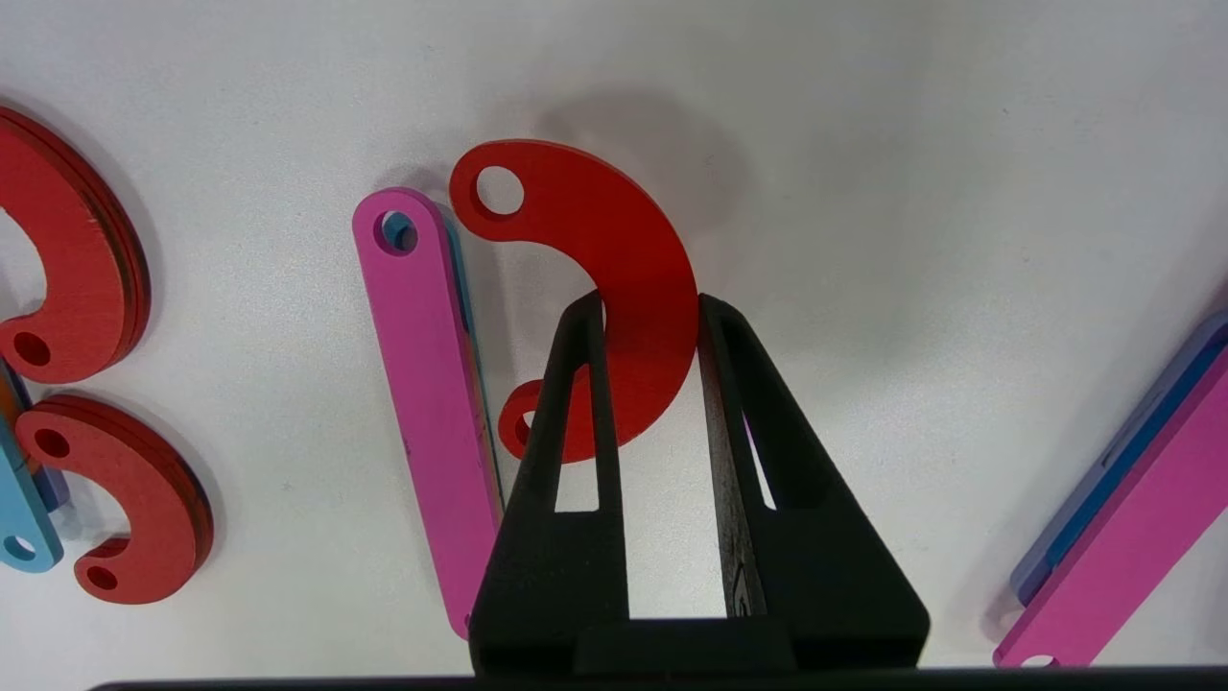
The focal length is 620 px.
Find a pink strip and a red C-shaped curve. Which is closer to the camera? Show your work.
Pink strip: at (1166, 505), depth ≈ 13.5 cm
Red C-shaped curve: at (586, 214), depth ≈ 11.5 cm
Comparison: 11.5 < 13.5
Answer: red C-shaped curve
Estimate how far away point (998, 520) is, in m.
0.15
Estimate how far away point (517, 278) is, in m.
0.14
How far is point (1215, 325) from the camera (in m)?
0.13
